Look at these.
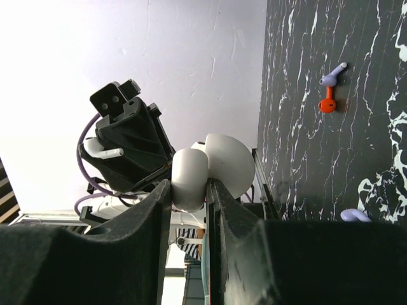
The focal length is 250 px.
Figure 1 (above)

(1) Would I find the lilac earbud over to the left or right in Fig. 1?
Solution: right
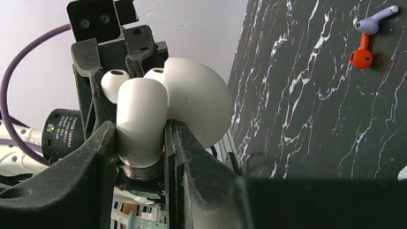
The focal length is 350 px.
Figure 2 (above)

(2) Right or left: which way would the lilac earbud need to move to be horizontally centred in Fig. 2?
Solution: left
